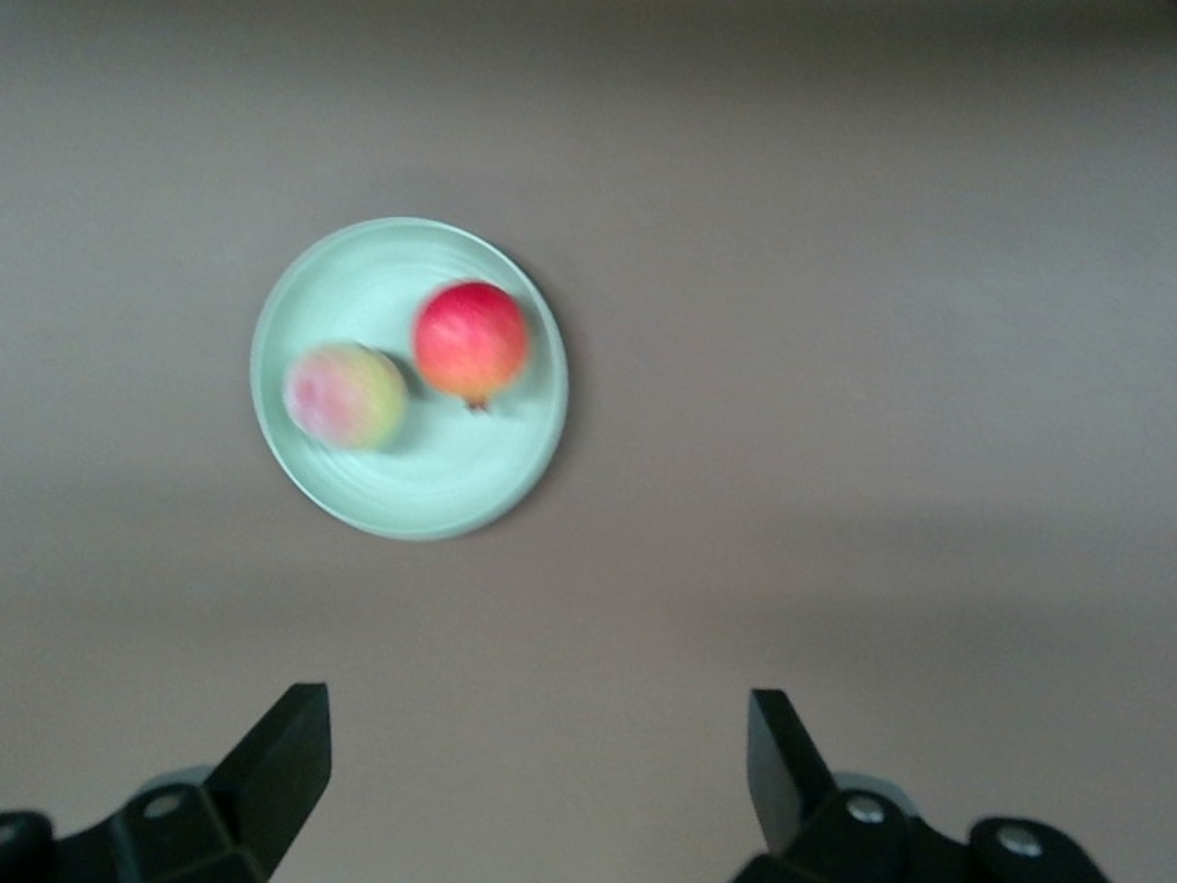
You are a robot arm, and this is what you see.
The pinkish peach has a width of 3.3 inches.
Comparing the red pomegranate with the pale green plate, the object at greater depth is the pale green plate.
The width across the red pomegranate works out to 3.1 inches.
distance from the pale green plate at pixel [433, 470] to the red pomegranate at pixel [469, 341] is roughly 4.8 inches
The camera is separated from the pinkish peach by 18.9 inches.
